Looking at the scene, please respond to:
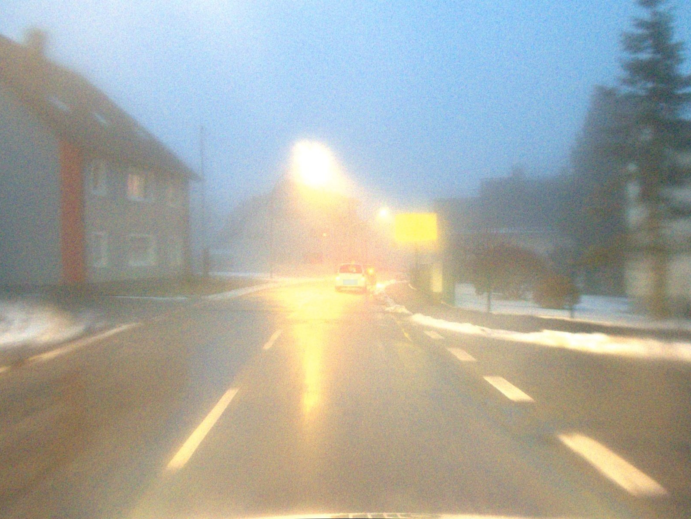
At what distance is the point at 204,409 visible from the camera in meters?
6.95

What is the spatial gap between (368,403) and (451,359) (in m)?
3.21

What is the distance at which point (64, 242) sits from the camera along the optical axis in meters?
26.0

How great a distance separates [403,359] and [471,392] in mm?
39308

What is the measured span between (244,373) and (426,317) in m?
8.90

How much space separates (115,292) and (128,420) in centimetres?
1999

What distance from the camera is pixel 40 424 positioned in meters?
6.43

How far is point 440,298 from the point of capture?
24.1m

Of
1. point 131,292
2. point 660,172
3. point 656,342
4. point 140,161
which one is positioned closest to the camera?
point 656,342

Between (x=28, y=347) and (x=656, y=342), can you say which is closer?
(x=28, y=347)

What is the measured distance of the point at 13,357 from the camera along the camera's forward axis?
10.3 m

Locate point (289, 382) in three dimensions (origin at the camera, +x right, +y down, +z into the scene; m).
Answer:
(-0.67, 1.39, 8.30)

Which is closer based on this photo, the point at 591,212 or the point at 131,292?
the point at 591,212

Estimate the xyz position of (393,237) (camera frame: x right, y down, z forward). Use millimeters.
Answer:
(3259, -1442, 47025)

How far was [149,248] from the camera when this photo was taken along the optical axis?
3298 cm

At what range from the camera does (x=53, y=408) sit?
7169mm

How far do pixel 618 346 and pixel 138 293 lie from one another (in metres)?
18.3

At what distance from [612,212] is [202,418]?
1473 centimetres

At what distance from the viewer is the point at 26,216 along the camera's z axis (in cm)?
2624

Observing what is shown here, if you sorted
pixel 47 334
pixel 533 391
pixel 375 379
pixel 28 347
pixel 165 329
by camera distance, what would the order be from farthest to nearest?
pixel 165 329 > pixel 47 334 > pixel 28 347 > pixel 375 379 > pixel 533 391

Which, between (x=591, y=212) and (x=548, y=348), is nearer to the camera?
(x=548, y=348)

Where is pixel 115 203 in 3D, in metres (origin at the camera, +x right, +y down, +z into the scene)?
(-9.50, -2.22, 28.86)

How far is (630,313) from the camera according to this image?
16.3 meters
